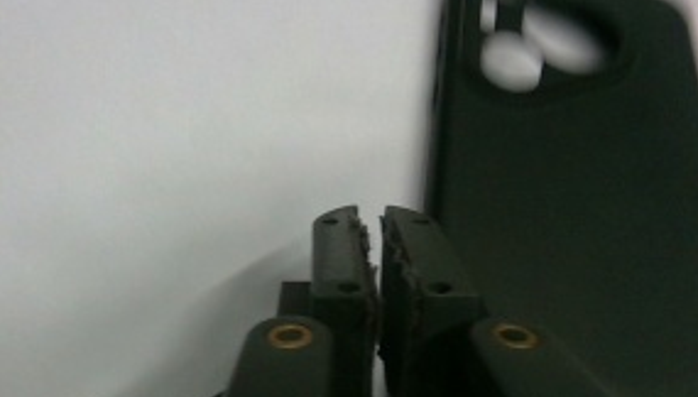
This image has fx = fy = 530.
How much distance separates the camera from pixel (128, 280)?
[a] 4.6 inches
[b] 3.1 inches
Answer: [a] 4.6 inches
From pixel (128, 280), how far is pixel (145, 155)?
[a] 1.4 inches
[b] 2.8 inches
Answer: [a] 1.4 inches
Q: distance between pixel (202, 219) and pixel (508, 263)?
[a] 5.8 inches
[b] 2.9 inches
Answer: [b] 2.9 inches
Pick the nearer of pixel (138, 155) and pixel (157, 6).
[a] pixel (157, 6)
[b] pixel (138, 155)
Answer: [b] pixel (138, 155)
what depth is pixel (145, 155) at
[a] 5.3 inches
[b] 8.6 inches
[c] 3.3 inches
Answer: [a] 5.3 inches
